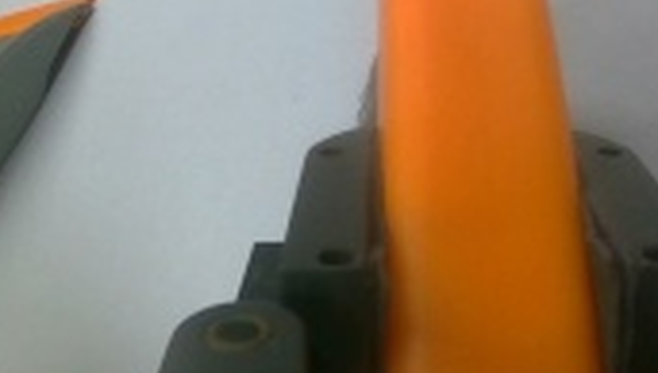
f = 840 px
Q1. I need to know if the spot at (336,240) is closer than 6 cm to the camera.
A1. No

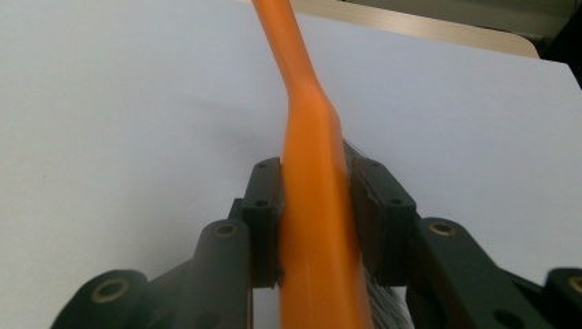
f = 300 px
Q2. I need to know if the orange plastic brush at (312,206) is closer than 4.7 cm to the camera.
A2. No

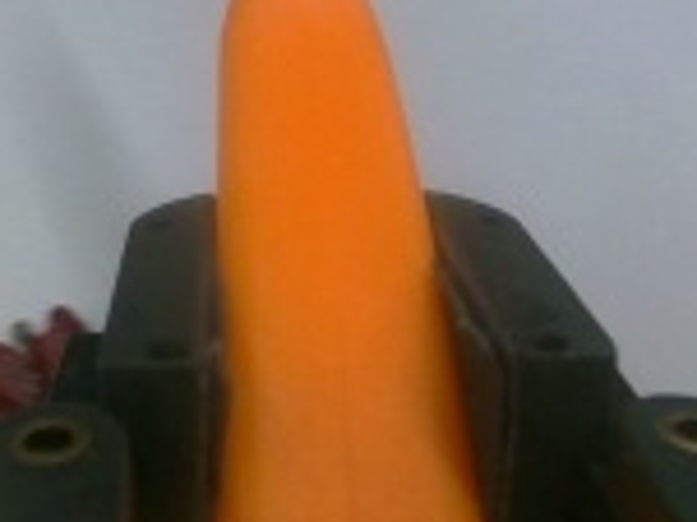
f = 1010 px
Q3. I need to know if the spot at (662,279) is closer than 9.7 cm to the camera.
A3. No

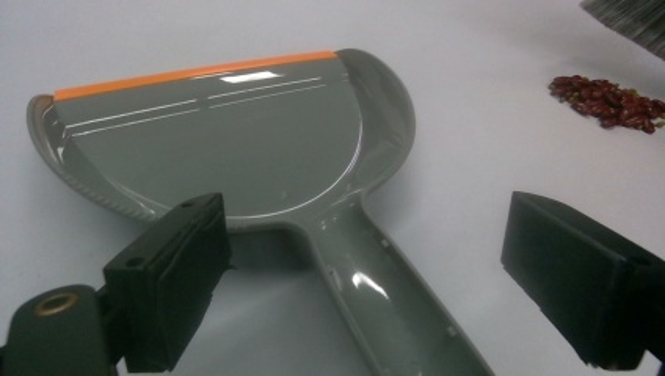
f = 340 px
Q4. I need to know if the orange lip at (215,69) is closer than 50 cm to the camera.
A4. Yes

